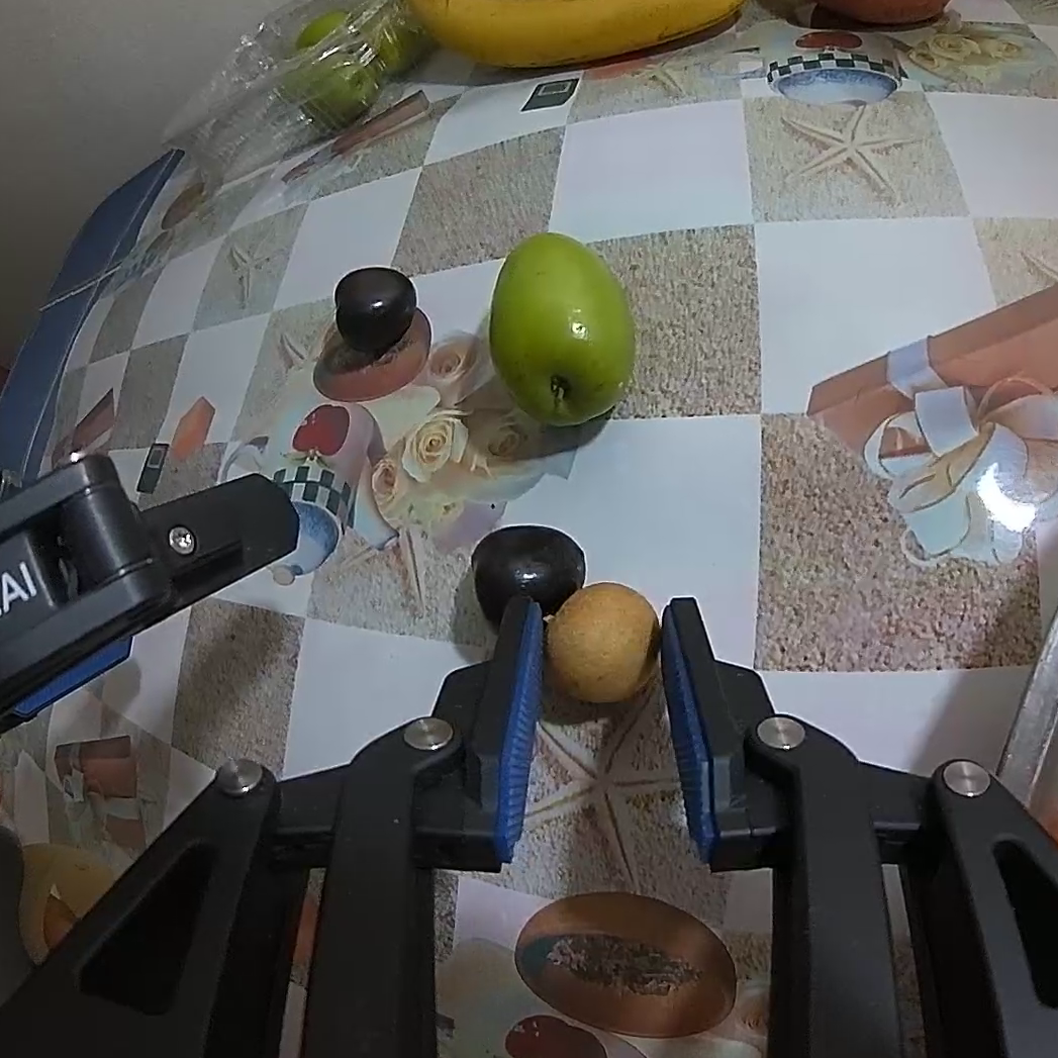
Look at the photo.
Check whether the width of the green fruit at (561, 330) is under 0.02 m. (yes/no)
no
